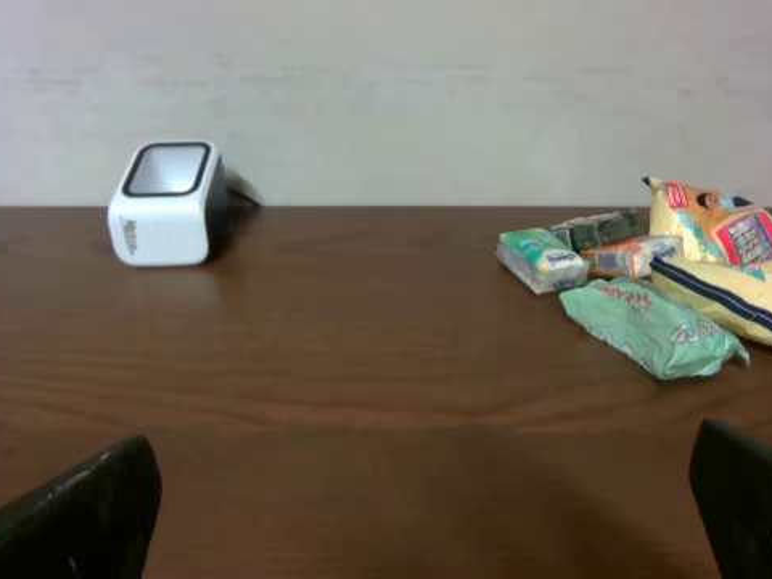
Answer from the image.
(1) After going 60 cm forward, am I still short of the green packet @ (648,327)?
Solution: No
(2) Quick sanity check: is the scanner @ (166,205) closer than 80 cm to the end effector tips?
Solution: Yes
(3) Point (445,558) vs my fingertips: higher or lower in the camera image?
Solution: Lower
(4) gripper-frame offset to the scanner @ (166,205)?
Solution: Left: 22.7 cm, down: 5.6 cm and forward: 38.3 cm
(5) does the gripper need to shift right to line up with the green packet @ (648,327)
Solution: Yes
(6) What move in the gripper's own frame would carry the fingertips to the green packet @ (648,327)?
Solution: Right: 15.8 cm, down: 10.1 cm and forward: 24.2 cm
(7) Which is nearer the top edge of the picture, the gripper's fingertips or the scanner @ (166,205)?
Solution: The scanner @ (166,205)
